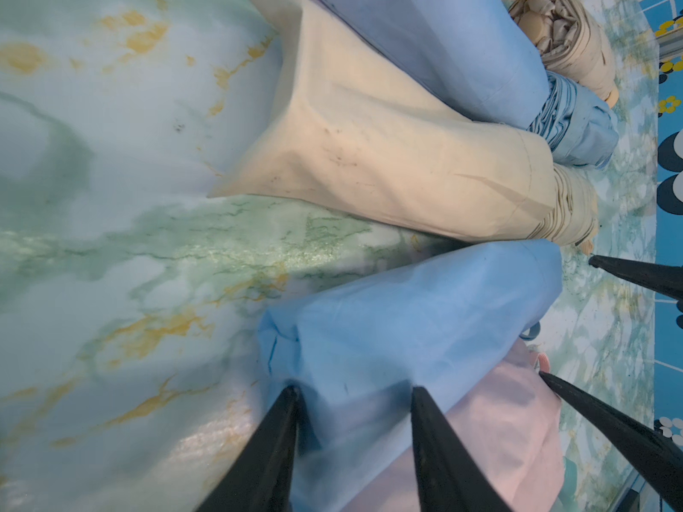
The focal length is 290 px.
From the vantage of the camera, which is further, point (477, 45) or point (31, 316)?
point (477, 45)

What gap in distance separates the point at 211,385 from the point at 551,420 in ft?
0.601

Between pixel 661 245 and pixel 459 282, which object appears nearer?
pixel 459 282

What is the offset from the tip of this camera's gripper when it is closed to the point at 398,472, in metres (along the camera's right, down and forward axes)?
(0.021, 0.035, 0.020)

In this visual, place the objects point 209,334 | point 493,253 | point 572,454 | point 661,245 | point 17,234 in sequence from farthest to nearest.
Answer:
1. point 661,245
2. point 572,454
3. point 493,253
4. point 209,334
5. point 17,234

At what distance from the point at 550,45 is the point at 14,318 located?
11.86 inches

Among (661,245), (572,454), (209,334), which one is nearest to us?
(209,334)

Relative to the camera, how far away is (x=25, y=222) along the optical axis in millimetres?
81

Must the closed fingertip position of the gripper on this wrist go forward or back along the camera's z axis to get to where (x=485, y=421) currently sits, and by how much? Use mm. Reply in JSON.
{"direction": "forward", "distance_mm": 45}

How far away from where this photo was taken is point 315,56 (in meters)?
0.082

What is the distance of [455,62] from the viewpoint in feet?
0.427

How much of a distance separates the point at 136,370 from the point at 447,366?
0.357 feet

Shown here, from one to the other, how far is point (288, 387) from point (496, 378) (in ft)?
0.404

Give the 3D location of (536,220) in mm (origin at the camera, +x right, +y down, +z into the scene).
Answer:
(113, -19, 162)

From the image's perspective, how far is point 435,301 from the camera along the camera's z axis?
11.4 cm

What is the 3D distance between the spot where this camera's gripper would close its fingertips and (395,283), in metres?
0.043

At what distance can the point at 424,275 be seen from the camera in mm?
119

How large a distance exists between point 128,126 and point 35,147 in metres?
0.023

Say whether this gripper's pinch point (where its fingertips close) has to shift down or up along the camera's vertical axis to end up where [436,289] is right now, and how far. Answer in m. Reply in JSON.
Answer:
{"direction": "up", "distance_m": 0.033}

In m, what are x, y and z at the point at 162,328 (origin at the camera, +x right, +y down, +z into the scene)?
(-0.061, 0.023, 0.100)

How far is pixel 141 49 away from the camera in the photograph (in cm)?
9.2

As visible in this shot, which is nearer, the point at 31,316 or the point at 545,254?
the point at 31,316

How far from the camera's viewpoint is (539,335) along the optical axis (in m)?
0.265

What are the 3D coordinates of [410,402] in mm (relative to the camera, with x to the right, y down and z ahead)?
(24, 47, 100)

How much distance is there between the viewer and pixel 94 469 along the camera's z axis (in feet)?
0.304

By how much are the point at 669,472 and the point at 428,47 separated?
216mm

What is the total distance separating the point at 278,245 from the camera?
12.1 cm
